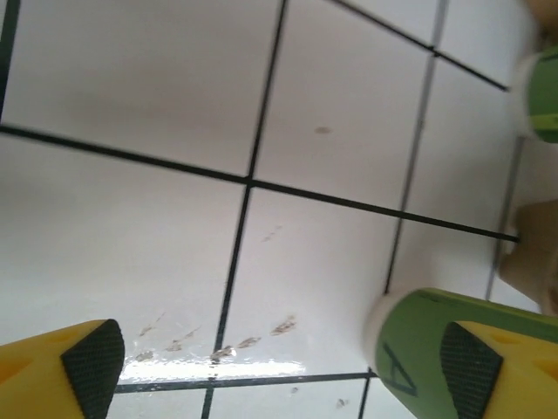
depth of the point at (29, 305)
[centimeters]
about 13.2 cm
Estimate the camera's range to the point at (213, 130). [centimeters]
about 15.5 cm
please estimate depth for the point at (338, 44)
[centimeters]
about 17.8 cm
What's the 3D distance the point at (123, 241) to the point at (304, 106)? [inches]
about 4.2 in
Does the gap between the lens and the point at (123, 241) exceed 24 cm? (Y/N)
N
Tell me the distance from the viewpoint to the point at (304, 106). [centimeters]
about 17.3 cm
